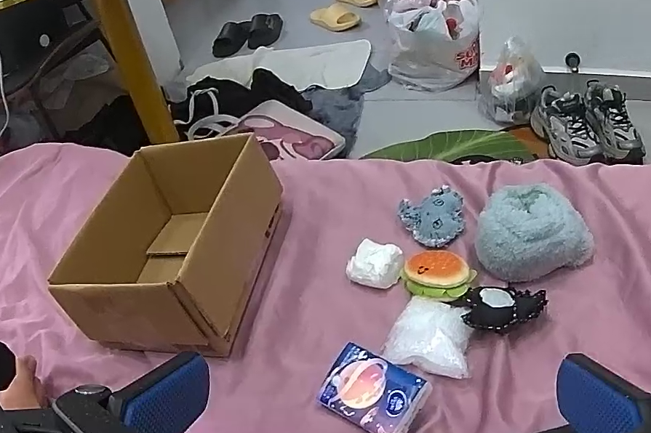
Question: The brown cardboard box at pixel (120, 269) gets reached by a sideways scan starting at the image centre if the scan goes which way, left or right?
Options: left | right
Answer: left

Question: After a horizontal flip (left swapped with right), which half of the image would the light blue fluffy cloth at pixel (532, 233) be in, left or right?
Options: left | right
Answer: left

